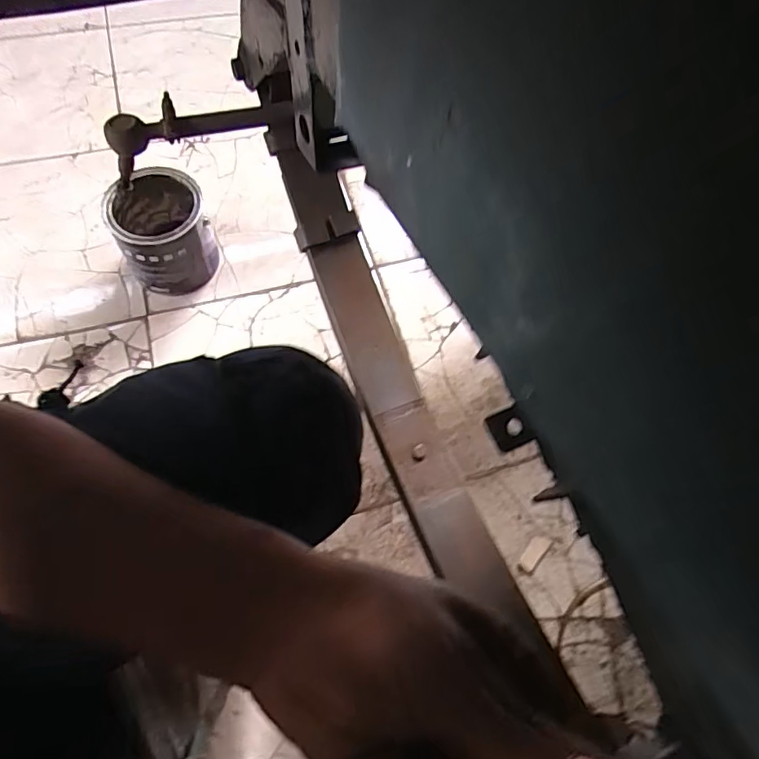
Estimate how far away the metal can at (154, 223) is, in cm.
88.3
